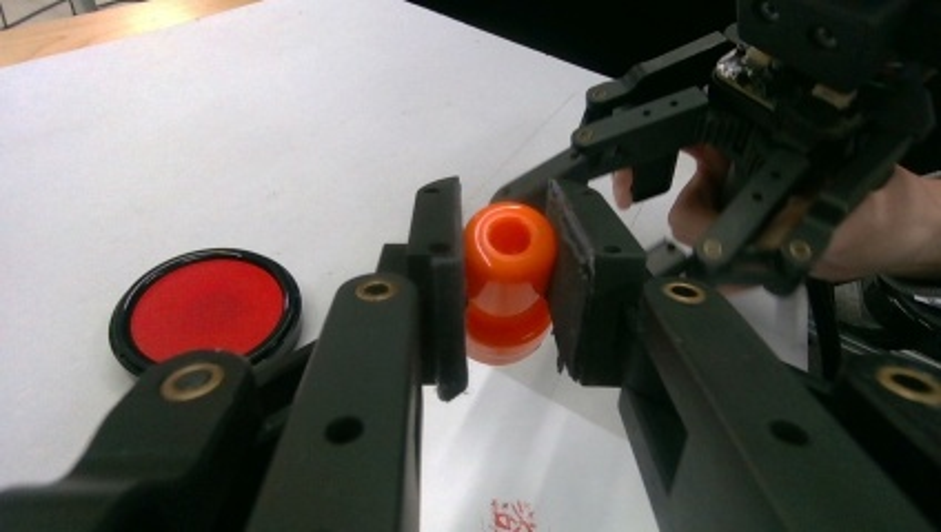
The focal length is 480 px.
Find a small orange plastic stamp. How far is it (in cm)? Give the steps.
Pixel: (507, 231)
Edges: (510, 202), (510, 362)
Size in pixels = 362 - 202 = 160 px
True size ≈ 3.6 cm
Depth = focal length * true size / size in pixels = 480 * 3.6 / 160 = 10.8 cm
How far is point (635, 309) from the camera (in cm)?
8.2
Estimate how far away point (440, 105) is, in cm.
36.5
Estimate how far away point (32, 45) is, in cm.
35.4
